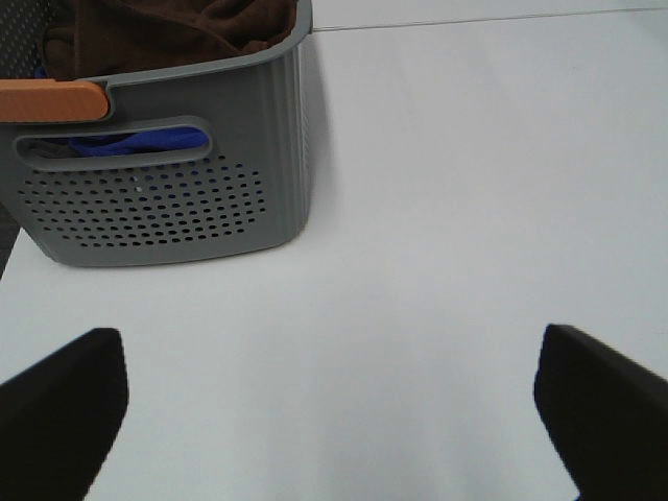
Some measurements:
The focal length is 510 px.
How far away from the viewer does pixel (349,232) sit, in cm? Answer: That's 46.3 centimetres.
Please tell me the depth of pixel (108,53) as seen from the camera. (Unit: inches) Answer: 18.5 inches or so.
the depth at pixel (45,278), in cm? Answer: Roughly 44.0 centimetres from the viewpoint.
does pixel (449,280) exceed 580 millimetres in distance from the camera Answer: no
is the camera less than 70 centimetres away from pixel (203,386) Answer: yes
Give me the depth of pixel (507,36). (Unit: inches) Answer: The depth is 26.0 inches.
